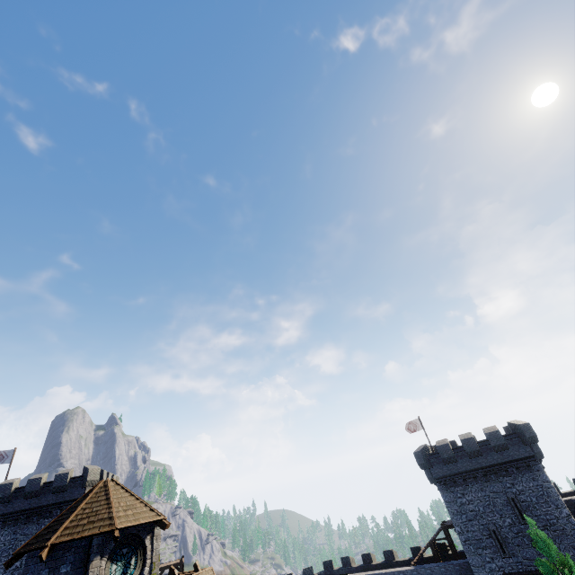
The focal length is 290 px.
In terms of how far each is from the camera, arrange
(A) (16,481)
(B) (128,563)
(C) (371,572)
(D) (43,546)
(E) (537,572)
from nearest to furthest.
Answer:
(D) (43,546), (B) (128,563), (E) (537,572), (A) (16,481), (C) (371,572)

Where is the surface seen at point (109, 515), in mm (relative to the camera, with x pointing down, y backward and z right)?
(10453, -13195, -8185)

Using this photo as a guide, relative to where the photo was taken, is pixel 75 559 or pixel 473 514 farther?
pixel 473 514

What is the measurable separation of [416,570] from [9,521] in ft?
142

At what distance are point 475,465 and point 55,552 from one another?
114 ft

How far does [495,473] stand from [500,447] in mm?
2555

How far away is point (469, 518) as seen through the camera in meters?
28.6

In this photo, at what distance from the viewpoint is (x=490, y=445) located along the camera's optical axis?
1171 inches

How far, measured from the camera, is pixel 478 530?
2797 cm

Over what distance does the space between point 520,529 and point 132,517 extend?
33.7 metres

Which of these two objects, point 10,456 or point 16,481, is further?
point 10,456

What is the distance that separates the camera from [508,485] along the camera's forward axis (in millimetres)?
28172

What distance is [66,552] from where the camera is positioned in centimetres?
1195

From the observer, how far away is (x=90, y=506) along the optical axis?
13.8m

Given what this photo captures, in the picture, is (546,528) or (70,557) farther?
(546,528)

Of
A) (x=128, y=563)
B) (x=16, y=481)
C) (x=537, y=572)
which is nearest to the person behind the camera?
(x=128, y=563)

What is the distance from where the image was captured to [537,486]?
89.1 feet

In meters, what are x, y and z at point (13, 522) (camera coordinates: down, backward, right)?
(24.38, -29.83, -28.48)

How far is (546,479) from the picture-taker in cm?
2708

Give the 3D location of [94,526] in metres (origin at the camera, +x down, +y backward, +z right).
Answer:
(10.49, -12.65, -8.48)

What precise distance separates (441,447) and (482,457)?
3679 mm

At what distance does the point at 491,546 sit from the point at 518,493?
18.1 feet

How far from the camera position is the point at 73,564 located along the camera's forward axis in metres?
11.8
